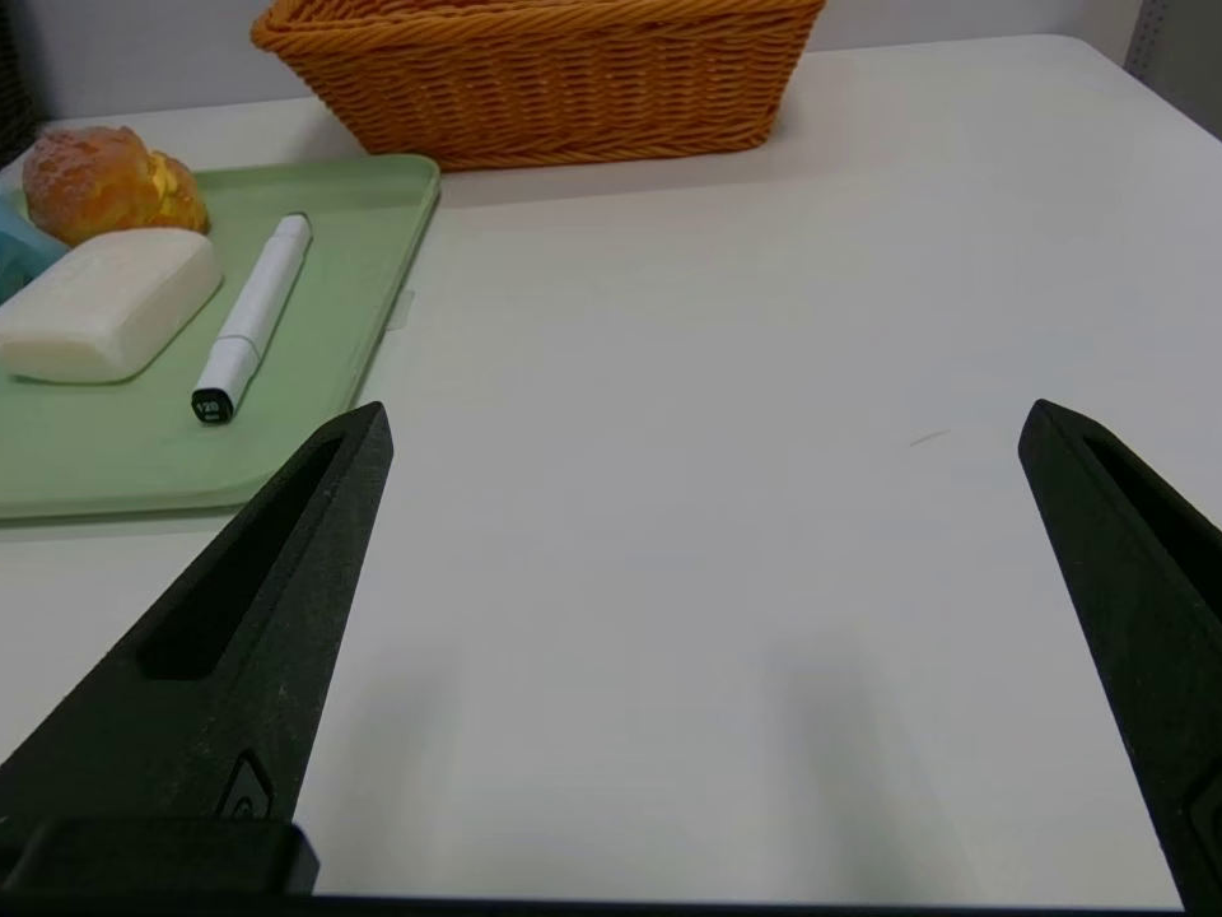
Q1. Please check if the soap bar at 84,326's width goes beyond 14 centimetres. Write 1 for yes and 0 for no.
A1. 0

